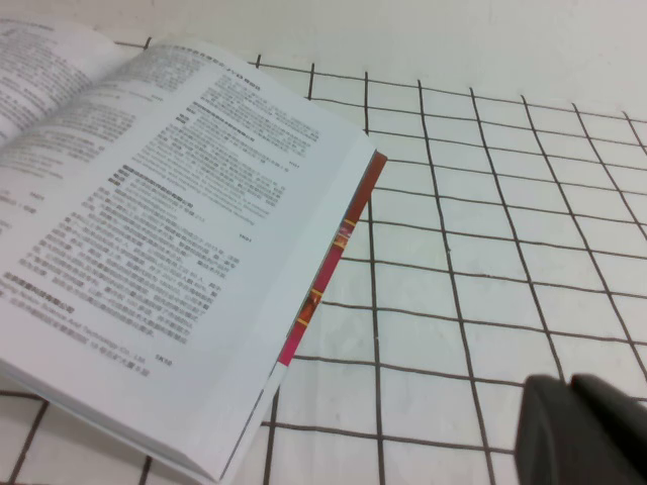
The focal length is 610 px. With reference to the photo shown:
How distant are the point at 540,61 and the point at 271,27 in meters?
0.236

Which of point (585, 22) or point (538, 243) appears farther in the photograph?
point (585, 22)

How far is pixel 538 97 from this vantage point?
22.10 inches

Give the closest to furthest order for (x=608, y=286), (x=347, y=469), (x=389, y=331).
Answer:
1. (x=347, y=469)
2. (x=389, y=331)
3. (x=608, y=286)

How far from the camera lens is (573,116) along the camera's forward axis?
551mm

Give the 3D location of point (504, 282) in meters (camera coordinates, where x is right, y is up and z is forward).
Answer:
(0.109, -0.016, 0.367)

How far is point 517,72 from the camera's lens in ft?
1.798

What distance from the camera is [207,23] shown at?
0.538m

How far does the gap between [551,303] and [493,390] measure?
83mm

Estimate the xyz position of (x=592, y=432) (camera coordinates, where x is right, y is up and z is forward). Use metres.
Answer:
(0.040, -0.026, 0.092)

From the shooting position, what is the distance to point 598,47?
53.0 cm

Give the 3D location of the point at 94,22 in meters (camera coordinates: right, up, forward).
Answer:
(-0.199, 0.205, 0.543)

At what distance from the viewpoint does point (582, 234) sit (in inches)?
16.45

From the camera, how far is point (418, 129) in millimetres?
493

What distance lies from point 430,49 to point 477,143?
0.354ft

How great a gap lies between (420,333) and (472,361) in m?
0.030

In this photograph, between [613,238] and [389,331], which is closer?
[389,331]

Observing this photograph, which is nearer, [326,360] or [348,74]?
[326,360]

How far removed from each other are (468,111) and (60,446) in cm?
41.5

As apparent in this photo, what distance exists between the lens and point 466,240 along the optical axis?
39.1cm

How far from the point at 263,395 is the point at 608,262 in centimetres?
25.6

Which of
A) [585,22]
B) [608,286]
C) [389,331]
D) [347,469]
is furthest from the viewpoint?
[585,22]

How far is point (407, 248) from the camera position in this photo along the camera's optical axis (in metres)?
0.377
